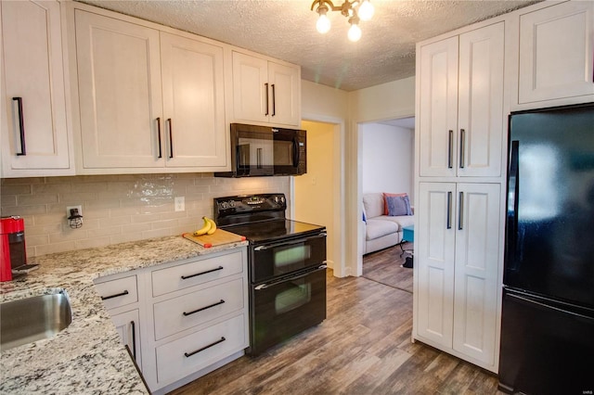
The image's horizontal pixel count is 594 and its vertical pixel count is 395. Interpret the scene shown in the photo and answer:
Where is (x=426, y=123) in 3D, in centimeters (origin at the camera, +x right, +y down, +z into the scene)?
(97, -55, 229)

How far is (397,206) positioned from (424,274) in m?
3.68

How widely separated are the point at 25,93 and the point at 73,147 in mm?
328

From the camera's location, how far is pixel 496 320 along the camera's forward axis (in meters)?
2.01

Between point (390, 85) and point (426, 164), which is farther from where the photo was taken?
point (390, 85)

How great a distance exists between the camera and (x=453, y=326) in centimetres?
223

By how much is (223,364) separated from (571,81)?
2.81m

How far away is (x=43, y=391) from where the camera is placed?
2.27ft

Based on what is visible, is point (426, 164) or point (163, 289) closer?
point (163, 289)

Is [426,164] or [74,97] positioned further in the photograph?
[426,164]

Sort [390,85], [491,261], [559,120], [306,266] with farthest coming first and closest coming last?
[390,85], [306,266], [491,261], [559,120]

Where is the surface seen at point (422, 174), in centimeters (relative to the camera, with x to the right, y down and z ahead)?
(96, -17, 234)

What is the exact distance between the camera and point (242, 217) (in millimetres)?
2768

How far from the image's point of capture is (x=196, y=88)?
2.20 metres

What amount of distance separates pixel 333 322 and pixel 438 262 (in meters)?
1.13

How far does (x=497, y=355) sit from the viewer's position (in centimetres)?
202

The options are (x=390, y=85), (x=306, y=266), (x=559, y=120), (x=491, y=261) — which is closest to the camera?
(x=559, y=120)

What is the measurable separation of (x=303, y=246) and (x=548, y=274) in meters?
1.57

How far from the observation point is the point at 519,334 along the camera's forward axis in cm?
186

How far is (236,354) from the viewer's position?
7.52ft

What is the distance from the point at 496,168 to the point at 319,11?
1448 mm

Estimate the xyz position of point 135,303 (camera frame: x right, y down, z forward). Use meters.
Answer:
(-0.93, 0.61, 1.76)

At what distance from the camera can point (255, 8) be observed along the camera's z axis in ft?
6.01
